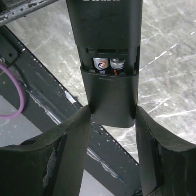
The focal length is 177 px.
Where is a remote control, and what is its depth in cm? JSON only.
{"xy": [105, 21], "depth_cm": 9.3}
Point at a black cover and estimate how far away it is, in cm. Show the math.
Pixel: (109, 93)
Endpoints: (87, 96), (136, 101)
Span in the image = sqrt((136 - 87)^2 + (101 - 96)^2) = 49 px
True span ≈ 3.8 cm
Depth = focal length * true span / span in the image = 177 * 3.8 / 49 = 13.7 cm
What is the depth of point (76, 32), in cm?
10.1
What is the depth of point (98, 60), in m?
0.113
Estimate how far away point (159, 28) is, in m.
0.279
